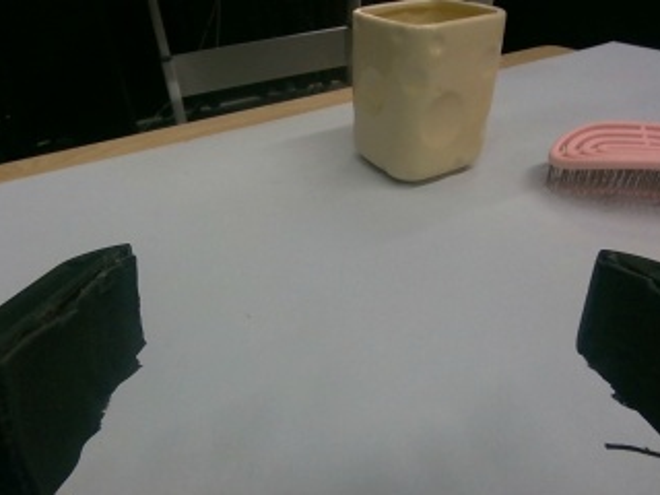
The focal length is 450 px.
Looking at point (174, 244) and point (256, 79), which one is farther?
point (256, 79)

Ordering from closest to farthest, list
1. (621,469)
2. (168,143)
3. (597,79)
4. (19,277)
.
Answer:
(621,469) < (19,277) < (168,143) < (597,79)

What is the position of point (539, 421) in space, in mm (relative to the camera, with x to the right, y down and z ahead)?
(85, 71, 184)

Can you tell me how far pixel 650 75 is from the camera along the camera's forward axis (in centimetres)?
51.5

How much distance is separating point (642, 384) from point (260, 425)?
0.478 feet

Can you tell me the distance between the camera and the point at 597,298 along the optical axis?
0.086 meters

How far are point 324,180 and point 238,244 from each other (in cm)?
9.7

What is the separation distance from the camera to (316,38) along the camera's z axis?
5.633 ft

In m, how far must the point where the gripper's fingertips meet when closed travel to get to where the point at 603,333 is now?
0.054

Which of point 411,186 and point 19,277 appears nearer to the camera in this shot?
point 19,277

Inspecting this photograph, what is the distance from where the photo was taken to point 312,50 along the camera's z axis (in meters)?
1.739

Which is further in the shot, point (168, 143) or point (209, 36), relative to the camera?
point (209, 36)

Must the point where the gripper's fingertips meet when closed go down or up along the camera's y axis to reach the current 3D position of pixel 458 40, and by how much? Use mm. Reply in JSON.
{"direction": "up", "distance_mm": 137}

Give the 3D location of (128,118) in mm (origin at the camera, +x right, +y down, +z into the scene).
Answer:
(-703, -451, 1541)

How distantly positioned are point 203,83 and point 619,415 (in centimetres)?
171.3

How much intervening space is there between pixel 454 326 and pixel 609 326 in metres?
0.146

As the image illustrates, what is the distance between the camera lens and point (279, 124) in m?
0.443

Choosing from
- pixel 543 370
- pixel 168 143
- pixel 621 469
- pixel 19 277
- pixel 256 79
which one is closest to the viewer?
pixel 621 469

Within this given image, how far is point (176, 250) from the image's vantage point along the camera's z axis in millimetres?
284

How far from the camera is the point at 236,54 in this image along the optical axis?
5.360ft

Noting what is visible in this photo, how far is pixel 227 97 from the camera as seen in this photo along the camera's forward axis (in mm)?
1815

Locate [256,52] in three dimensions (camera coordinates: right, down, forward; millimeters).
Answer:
(-274, -726, 1658)

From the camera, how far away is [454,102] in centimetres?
30.4

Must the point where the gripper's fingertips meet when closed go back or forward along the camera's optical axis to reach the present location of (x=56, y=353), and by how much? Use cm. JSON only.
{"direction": "back", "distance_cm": 5.2}

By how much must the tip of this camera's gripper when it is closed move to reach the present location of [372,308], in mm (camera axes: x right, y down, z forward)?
(16, 25, 124)

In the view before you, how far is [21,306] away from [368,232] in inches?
9.51

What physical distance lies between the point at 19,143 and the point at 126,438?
5.736ft
